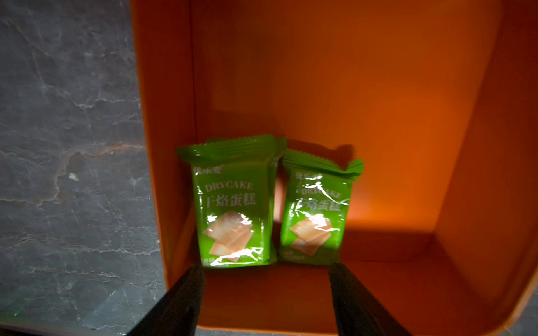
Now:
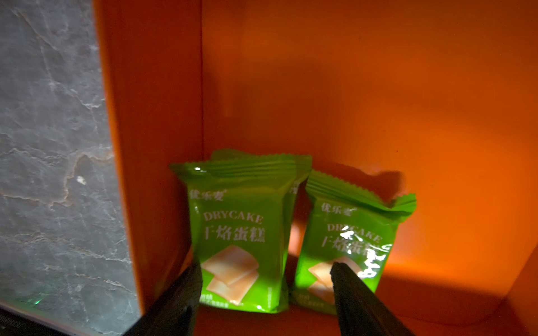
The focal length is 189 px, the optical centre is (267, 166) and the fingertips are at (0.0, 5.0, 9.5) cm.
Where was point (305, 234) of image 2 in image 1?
[285, 200]
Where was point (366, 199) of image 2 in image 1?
[328, 166]
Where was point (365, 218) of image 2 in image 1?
[328, 180]
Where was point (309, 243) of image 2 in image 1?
[288, 207]
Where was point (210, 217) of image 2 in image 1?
[210, 189]
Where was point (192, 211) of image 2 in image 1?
[195, 186]
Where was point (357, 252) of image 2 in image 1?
[325, 209]
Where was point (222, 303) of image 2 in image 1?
[223, 263]
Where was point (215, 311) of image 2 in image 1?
[217, 272]
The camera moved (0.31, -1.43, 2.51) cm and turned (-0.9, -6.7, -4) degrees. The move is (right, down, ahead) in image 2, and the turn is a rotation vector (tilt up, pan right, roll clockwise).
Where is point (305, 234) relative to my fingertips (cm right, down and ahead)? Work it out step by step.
In image 1: (285, 200)
Lens distortion: small
Corrected for the turn = (285, 200) rotated by (0.9, 6.7, 4) degrees = (305, 199)
Disparity in y = 199 − 234 = -35 px
Pixels from centre = 199 − 166 = 33 px
Depth = (focal length × move down − pixels from centre × move ahead) ÷ disparity = (189 × (-1.43) − 33 × 2.51) ÷ (-35) = (-270.27 − 82.83) ÷ (-35) = -353.1 ÷ (-35) = 10.1 cm
Right of the camera ≈ 2.1 cm
Down from the camera ≈ 3.4 cm
From the fingertips = (right, down, depth) − fingertips = (2.1, 3.4, 10.1) − (0.0, 5.0, 9.5) = (2.1, -1.6, 0.6) cm
If I closed now, would that point be between the fingertips? maybe
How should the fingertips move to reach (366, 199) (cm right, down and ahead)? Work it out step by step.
In image 1: (328, 166)
Lens distortion: small
Corrected for the turn = (328, 166) rotated by (0.9, 6.7, 4) degrees = (353, 168)
Disparity in y = 168 − 199 = -31 px
Pixels from centre = 168 − 166 = 2 px
Depth = (focal length × move down − pixels from centre × move ahead) ÷ disparity = (189 × (-1.43) − 2 × 2.51) ÷ (-31) = (-270.27 − 5.02) ÷ (-31) = -275.29 ÷ (-31) = 8.9 cm
Right of the camera ≈ 4.7 cm
Down from the camera ≈ 1.4 cm
From the fingertips = (right, down, depth) − fingertips = (4.7, 1.4, 8.9) − (0.0, 5.0, 9.5) = (4.7, -3.6, -0.6) cm
If I closed now, would that point be between the fingertips? no
